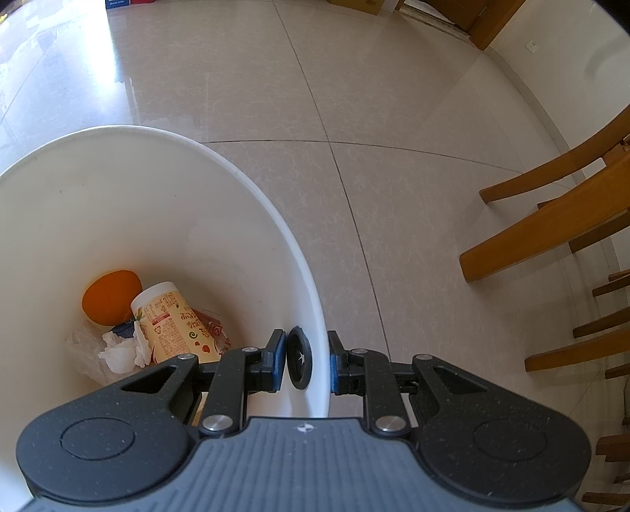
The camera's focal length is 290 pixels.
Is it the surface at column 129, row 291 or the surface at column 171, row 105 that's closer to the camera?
The surface at column 129, row 291.
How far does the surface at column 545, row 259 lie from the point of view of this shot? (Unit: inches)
24.5 inches.
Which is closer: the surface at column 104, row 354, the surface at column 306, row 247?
The surface at column 104, row 354.
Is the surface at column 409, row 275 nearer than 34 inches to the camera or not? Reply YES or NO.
YES.
